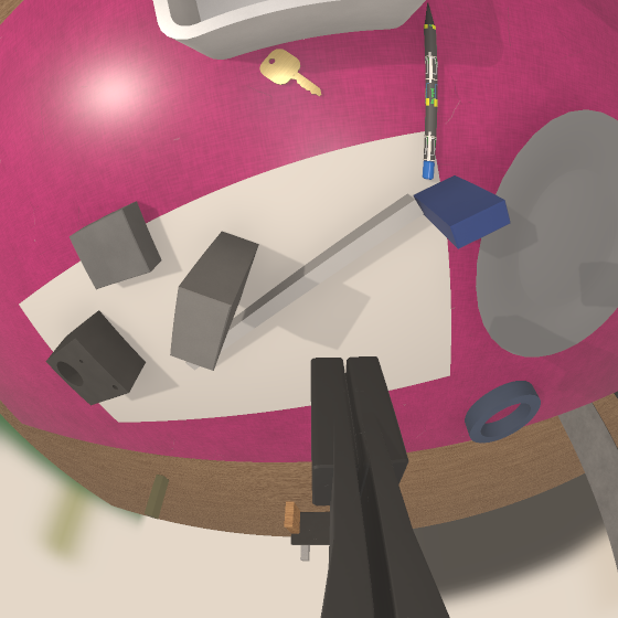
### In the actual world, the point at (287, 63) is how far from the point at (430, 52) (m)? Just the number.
0.09

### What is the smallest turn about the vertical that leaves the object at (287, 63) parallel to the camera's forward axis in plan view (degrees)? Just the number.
53

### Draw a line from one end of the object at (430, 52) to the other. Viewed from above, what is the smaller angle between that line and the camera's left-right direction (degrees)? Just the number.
88

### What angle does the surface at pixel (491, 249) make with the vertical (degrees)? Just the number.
70

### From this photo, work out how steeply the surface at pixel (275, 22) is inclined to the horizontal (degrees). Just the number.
90

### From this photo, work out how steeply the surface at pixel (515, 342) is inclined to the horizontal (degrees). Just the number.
21

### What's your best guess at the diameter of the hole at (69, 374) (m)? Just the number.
0.04

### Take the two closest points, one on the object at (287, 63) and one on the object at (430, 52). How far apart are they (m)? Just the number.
0.07

